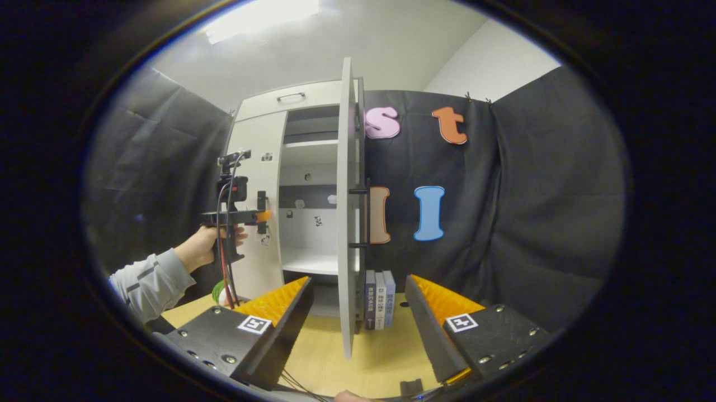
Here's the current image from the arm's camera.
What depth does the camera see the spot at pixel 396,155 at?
I'd estimate 0.859 m.

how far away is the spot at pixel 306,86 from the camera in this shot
0.530 m or so.

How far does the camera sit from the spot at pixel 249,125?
It's 0.532 m away.

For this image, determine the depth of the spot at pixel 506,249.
Its depth is about 0.660 m.

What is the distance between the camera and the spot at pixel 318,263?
I'd say 0.588 m.

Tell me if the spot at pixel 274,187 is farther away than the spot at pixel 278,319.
yes

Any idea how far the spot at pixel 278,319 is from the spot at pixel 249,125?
The distance is about 0.727 m.

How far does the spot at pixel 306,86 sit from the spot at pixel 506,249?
I get 1.246 m.

